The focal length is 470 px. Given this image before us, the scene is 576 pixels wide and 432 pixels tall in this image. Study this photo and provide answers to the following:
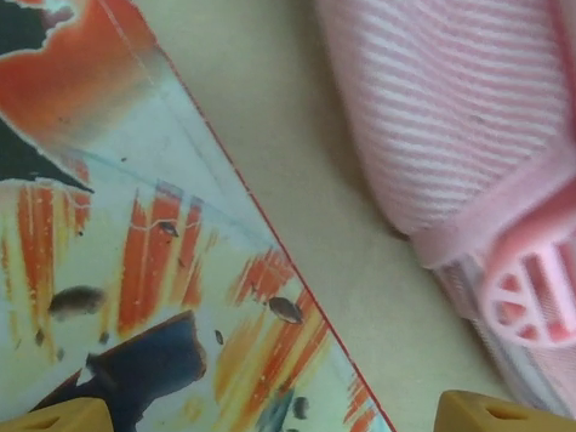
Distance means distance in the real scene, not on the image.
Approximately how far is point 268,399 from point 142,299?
0.125ft

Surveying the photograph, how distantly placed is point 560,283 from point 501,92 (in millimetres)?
52

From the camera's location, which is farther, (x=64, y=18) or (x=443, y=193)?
(x=443, y=193)

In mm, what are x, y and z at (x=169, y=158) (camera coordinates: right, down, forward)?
(-27, -13, 105)

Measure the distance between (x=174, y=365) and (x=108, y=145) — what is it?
0.161 feet

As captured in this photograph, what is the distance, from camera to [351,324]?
13.8cm

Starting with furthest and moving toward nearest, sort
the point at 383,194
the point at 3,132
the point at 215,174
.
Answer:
the point at 383,194, the point at 215,174, the point at 3,132

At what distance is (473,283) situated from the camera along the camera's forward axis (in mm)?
133

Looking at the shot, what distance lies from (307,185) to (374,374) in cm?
5.9

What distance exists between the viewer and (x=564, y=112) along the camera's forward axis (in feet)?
0.40

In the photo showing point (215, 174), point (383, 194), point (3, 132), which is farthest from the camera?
point (383, 194)

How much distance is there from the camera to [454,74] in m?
0.12

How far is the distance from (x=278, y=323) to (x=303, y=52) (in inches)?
3.14

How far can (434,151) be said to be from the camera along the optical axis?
12.1 centimetres

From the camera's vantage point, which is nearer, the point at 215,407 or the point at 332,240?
the point at 215,407

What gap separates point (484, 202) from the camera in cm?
12.4

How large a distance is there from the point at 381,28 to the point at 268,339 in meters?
0.08

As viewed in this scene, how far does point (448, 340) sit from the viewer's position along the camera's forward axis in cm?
15.4

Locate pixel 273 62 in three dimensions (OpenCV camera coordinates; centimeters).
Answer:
(-0.4, -4.4, 13.7)

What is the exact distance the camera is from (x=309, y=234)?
136 mm

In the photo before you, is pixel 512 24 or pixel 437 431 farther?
pixel 512 24

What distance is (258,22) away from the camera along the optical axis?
137 millimetres

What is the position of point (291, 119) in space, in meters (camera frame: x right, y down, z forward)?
(0.001, -0.027, 0.138)
